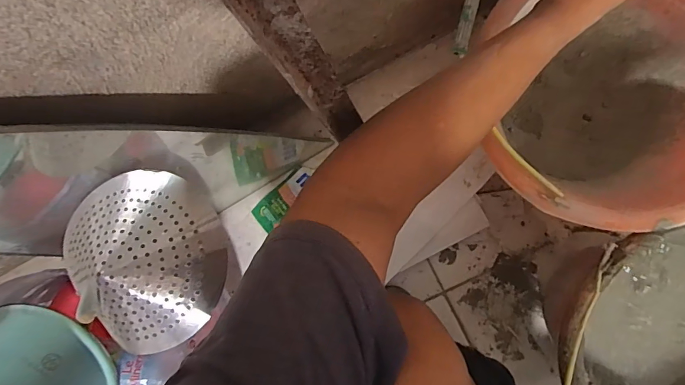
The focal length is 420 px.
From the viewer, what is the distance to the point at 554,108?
0.580 m

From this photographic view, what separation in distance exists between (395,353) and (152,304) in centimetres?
25.8

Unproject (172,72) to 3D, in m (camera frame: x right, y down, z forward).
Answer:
(-0.172, -0.121, 0.422)

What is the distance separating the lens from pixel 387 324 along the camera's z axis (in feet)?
0.754

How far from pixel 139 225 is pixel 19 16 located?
0.618 ft

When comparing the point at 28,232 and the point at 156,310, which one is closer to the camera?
the point at 156,310

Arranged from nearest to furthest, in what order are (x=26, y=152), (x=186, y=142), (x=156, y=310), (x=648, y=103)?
(x=156, y=310) → (x=26, y=152) → (x=648, y=103) → (x=186, y=142)

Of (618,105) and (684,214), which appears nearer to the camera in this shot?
(684,214)

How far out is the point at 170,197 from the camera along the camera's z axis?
0.404 metres

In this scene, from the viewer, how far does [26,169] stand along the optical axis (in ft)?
1.623

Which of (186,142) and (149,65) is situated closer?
(149,65)

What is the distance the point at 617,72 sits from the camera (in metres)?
0.571

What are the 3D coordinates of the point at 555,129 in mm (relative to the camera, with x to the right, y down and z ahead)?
(293, -87, 575)

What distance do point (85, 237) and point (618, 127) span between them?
2.187 feet

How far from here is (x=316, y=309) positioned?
8.43 inches

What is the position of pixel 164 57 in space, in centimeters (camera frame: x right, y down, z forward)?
(-16.8, -12.7, 39.3)

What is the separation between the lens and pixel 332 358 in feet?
0.674

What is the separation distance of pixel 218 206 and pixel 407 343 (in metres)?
0.498

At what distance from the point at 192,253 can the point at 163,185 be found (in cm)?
7.9

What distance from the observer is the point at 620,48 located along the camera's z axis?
0.563 m

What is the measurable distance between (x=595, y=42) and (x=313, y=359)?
0.590 metres

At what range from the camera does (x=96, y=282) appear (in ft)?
1.244

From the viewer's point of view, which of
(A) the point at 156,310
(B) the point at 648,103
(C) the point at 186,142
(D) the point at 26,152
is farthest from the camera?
(C) the point at 186,142
